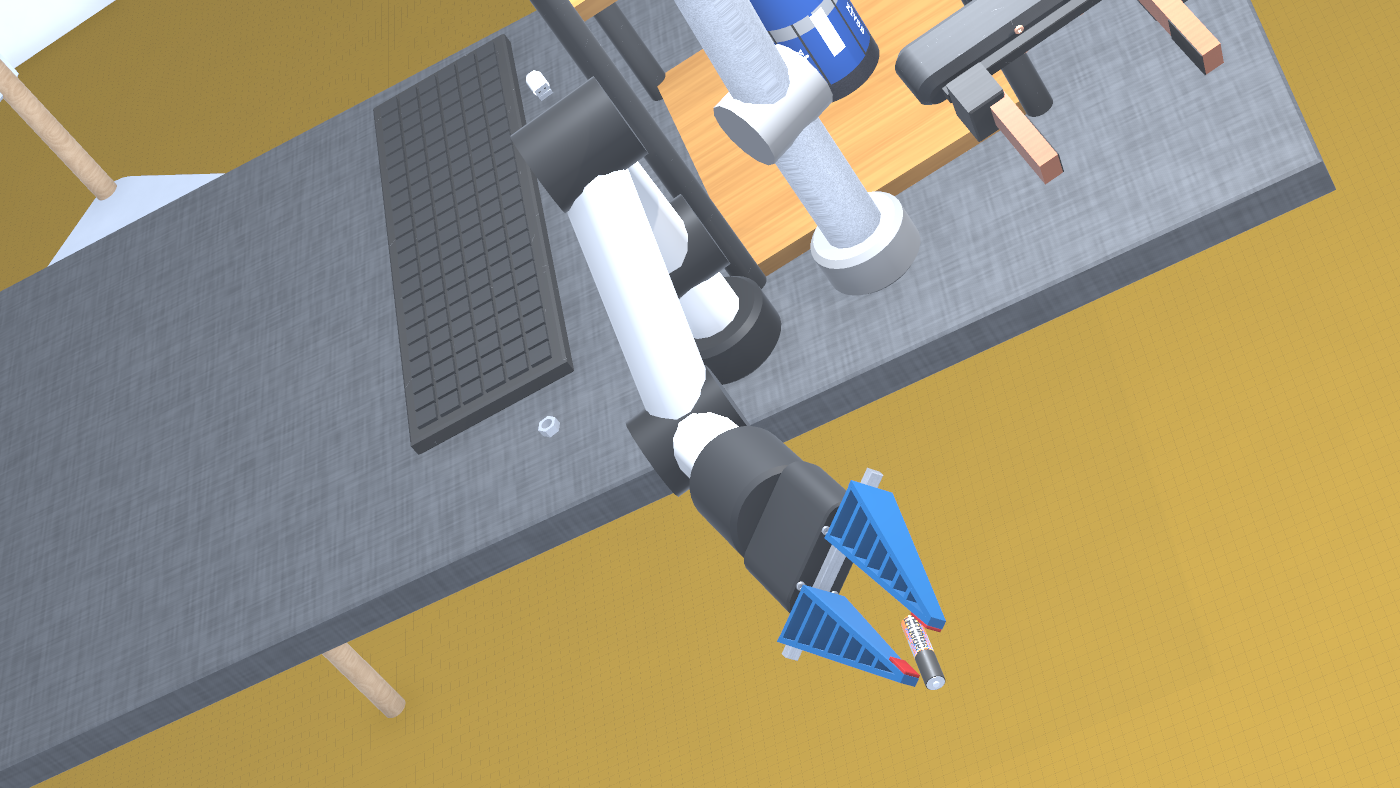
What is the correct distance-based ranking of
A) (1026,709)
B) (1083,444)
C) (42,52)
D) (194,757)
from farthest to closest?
(42,52)
(194,757)
(1083,444)
(1026,709)

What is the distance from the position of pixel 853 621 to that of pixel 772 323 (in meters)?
0.38

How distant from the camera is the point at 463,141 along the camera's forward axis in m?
2.01

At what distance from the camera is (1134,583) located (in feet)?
8.04

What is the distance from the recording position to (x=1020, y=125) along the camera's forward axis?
1.24 metres

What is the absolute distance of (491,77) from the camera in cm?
204.9

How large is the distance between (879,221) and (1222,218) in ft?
0.74

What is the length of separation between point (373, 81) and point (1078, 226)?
7.677ft

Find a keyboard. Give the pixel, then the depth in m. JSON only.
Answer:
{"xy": [467, 248], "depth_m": 1.908}

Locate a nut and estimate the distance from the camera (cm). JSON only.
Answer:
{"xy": [549, 426], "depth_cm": 173.8}

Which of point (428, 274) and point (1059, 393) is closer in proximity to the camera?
point (428, 274)

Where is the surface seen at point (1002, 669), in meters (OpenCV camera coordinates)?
(0.295, 0.269, 2.464)

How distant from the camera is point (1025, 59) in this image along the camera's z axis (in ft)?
5.49

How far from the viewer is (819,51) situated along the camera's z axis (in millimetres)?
1774

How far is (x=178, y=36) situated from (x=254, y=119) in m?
0.40

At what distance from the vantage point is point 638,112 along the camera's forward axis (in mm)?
1623

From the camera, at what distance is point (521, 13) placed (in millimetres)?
3717

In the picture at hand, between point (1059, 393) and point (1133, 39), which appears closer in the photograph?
point (1133, 39)

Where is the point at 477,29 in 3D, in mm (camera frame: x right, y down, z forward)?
(-330, -541, 3750)
